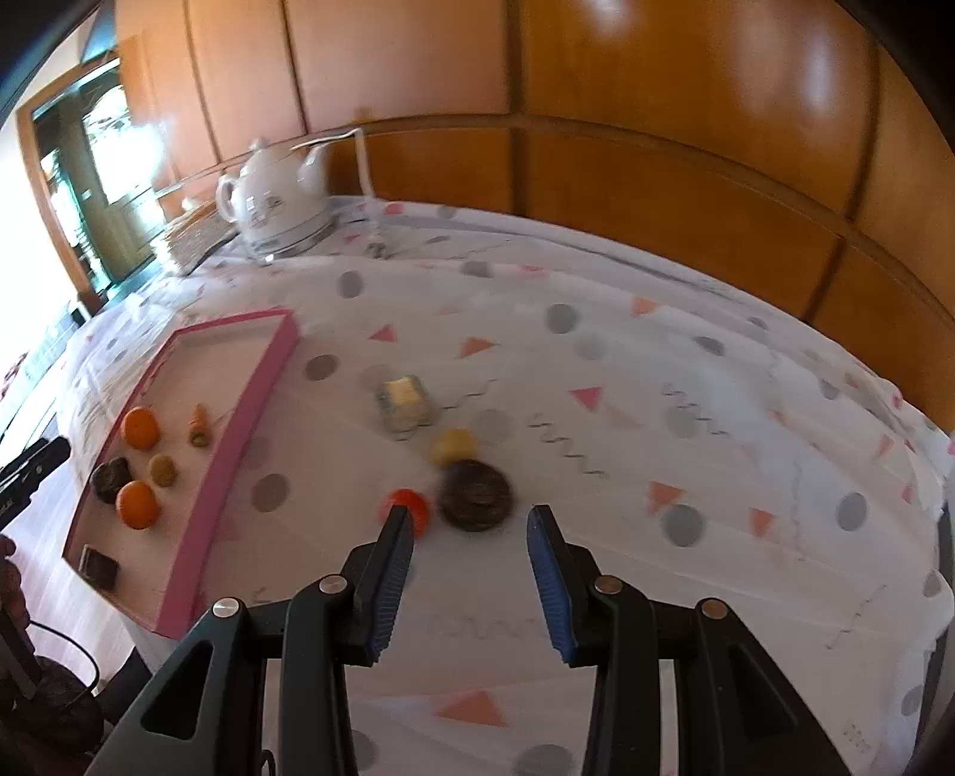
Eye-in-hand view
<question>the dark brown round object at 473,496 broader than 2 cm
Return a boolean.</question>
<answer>True</answer>
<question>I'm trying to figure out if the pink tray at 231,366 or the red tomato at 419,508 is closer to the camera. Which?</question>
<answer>The red tomato</answer>
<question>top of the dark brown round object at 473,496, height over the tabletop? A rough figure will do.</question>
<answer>2 cm</answer>
